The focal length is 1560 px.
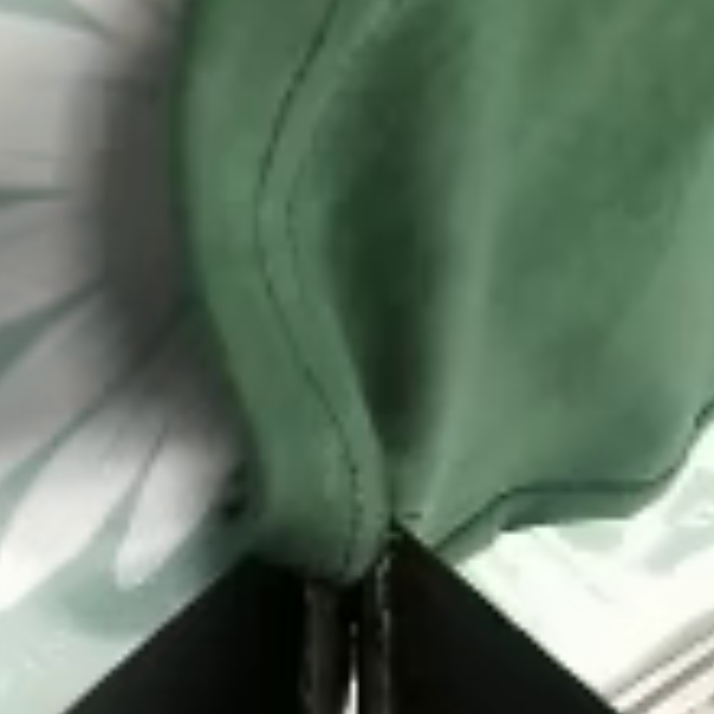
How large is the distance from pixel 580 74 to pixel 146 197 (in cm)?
6.1

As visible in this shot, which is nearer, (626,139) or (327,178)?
(327,178)

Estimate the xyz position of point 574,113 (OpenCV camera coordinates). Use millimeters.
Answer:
(25, -28, 181)

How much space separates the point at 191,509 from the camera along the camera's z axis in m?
0.182

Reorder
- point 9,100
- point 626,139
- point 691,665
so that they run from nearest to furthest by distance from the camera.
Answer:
point 9,100 < point 626,139 < point 691,665

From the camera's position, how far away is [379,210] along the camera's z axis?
16.1 centimetres

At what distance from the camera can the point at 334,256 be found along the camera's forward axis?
0.528 ft

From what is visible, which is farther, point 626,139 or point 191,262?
point 626,139

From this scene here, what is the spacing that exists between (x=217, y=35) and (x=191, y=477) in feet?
0.206

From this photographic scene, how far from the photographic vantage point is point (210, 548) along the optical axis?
0.191 meters

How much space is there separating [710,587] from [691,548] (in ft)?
0.151

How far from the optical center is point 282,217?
0.145 metres

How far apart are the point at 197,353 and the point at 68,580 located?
3.1 cm

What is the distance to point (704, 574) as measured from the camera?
40.0 centimetres

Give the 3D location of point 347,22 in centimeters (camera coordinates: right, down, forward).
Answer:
(-0.1, -2.9, 13.5)

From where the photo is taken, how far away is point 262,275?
0.481 ft

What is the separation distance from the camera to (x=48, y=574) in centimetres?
16.7

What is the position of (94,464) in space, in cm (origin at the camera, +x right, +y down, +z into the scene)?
(-2.7, 1.1, 16.0)

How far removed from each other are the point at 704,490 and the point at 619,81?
18.2cm

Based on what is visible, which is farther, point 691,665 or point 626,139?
point 691,665

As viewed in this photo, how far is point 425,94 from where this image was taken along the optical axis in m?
0.153

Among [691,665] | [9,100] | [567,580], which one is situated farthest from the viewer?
[691,665]

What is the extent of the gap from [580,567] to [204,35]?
0.697ft
